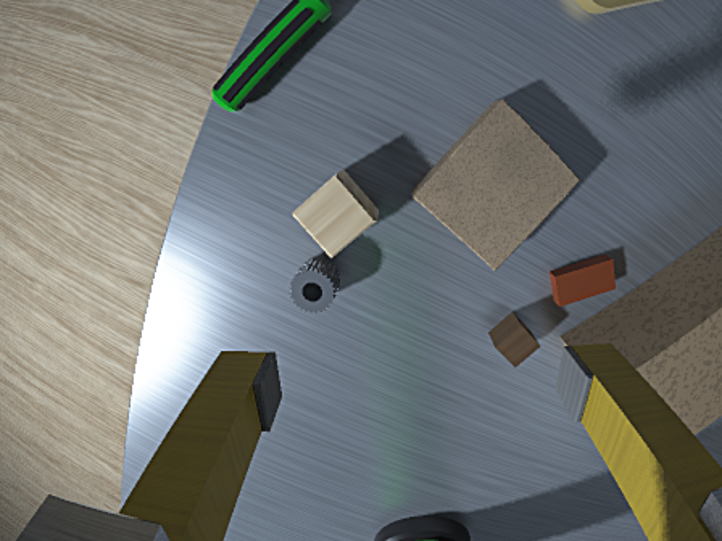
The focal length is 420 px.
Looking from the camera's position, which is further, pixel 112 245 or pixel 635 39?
pixel 112 245

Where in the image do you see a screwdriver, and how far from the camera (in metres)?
(273,47), 0.188 metres

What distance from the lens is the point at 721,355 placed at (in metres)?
0.173

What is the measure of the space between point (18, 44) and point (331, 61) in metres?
1.364

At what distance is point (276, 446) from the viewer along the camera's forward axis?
0.293 m

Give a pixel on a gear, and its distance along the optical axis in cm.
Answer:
[311,292], 23.9 cm

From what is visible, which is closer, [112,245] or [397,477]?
[397,477]

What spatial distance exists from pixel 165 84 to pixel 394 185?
0.924 metres

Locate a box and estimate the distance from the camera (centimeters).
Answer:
(495, 184), 19.9 centimeters

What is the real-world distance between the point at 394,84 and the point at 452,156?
54 millimetres

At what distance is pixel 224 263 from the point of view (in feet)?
0.817

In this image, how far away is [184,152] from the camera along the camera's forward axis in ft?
3.062

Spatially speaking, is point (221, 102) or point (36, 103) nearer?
point (221, 102)

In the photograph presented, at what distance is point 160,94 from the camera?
0.890 metres

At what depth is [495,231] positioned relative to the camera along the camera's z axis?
20.6 cm

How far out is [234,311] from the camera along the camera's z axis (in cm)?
25.9

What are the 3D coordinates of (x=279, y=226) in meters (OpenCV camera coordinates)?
(-0.048, -0.026, 0.239)

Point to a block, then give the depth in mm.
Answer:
(337,213), 203 mm

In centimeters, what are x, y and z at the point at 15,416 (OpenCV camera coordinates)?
(-155.0, 62.4, 132.2)

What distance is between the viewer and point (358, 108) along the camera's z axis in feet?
0.706

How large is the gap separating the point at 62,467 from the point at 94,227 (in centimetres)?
122.0
